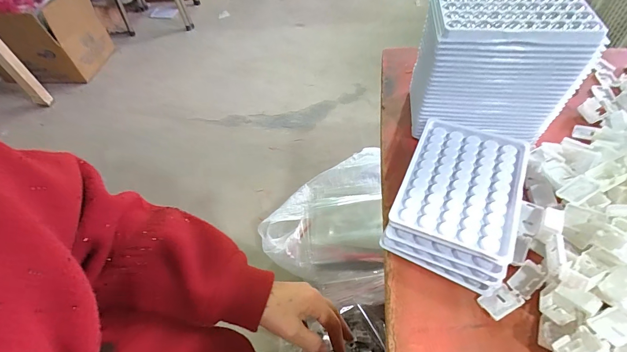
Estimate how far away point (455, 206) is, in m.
0.27
